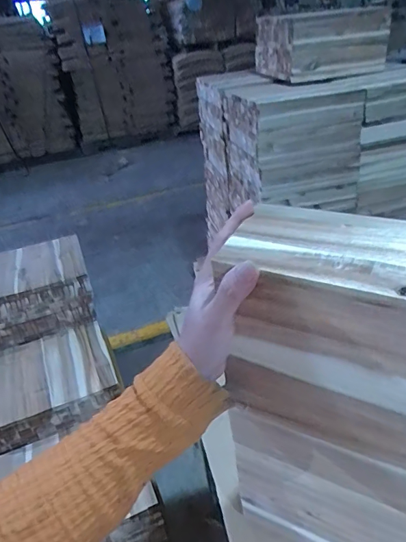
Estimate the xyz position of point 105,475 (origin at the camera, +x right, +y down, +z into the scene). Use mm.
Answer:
(-77, 161, 336)

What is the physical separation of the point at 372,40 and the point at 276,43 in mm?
360

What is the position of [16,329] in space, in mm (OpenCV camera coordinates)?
(-640, 200, 1472)

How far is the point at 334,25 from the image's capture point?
1.450 metres

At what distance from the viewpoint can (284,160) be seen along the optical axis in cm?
140.0

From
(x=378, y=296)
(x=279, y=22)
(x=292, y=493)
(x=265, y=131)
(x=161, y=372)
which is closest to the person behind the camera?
(x=378, y=296)

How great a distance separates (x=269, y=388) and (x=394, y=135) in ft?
4.355

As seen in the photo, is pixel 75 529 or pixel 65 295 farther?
pixel 65 295

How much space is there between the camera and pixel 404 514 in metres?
0.381

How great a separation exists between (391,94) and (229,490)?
1.286 metres

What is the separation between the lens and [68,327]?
4.998 ft

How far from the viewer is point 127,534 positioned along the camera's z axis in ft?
3.590

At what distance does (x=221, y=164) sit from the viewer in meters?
1.847

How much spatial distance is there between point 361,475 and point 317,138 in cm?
120.6

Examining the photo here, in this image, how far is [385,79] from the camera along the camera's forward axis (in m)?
1.564

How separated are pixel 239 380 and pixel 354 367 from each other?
0.367 ft

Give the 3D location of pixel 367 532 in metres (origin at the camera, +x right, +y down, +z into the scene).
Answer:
(0.165, 0.263, 0.428)

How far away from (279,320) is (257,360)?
0.176 ft

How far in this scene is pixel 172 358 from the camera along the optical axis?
0.347 metres

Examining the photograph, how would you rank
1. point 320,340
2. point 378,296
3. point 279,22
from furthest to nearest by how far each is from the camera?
point 279,22 > point 320,340 > point 378,296

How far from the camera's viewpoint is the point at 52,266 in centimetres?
157.7
